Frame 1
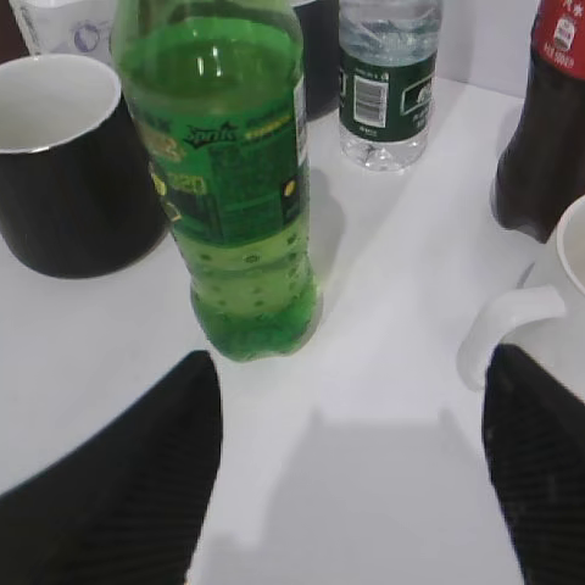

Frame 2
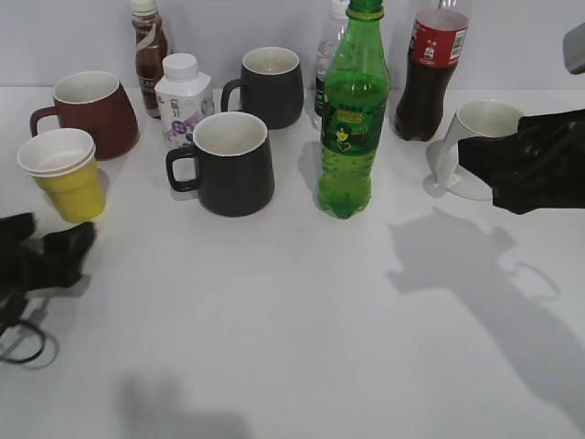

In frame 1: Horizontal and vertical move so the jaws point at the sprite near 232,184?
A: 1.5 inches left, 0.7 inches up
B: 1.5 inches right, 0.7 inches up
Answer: A
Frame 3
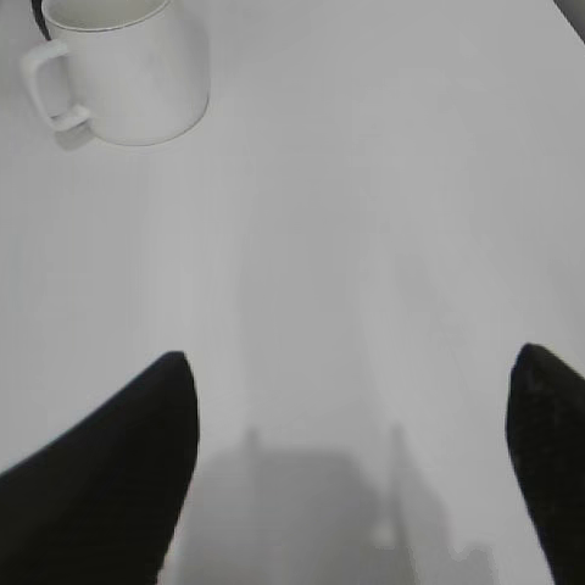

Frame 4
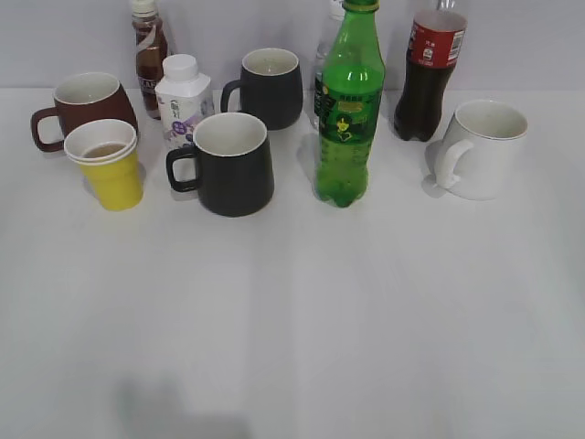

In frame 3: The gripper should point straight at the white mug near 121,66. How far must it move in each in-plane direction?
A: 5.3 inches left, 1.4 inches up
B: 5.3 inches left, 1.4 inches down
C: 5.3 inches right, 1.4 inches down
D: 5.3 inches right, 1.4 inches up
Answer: A
